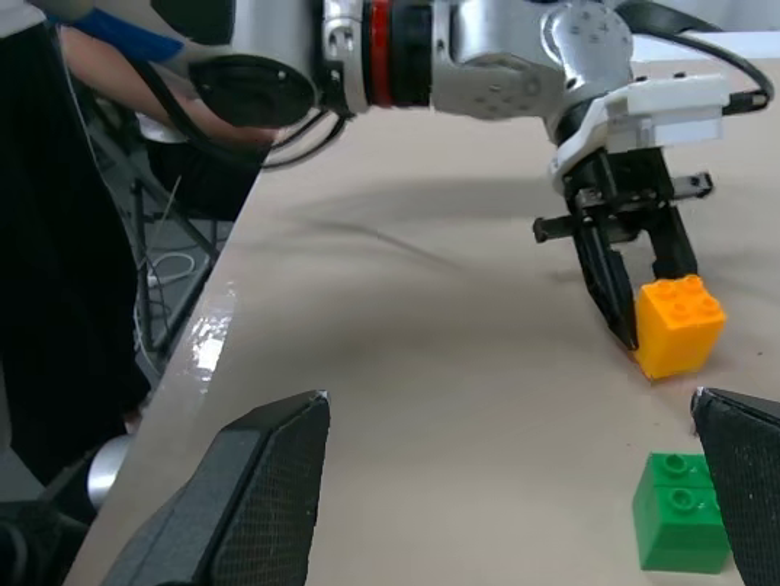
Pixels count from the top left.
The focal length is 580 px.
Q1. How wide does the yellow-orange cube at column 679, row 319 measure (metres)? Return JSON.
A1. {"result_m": 0.038}

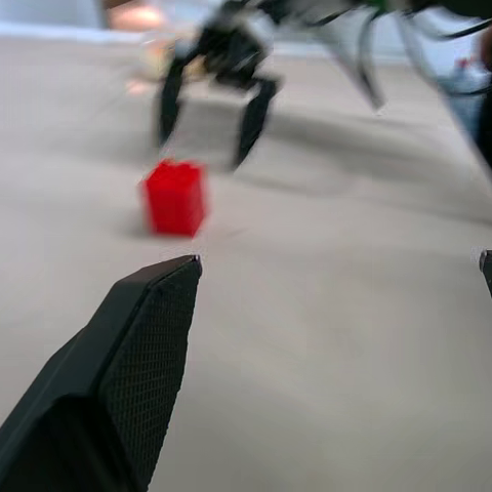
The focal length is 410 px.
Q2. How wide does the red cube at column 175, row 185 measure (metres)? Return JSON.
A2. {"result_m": 0.037}

